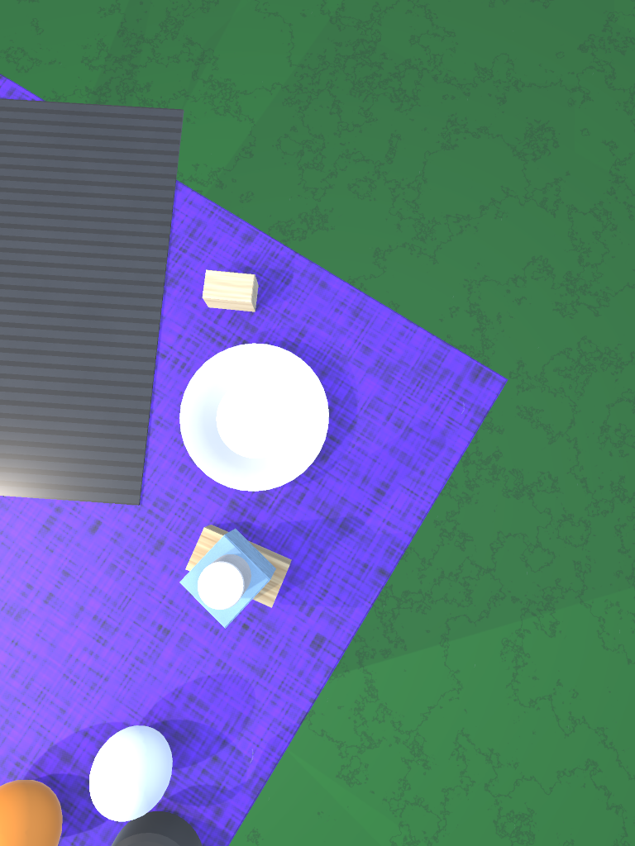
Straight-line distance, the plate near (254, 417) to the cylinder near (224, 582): 17.7 centimeters.
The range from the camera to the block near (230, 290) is 46.9 centimeters.
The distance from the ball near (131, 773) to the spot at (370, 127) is 160.9 centimeters.
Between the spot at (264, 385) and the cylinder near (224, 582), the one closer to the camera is the cylinder near (224, 582).
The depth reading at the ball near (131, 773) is 38.5 centimeters.
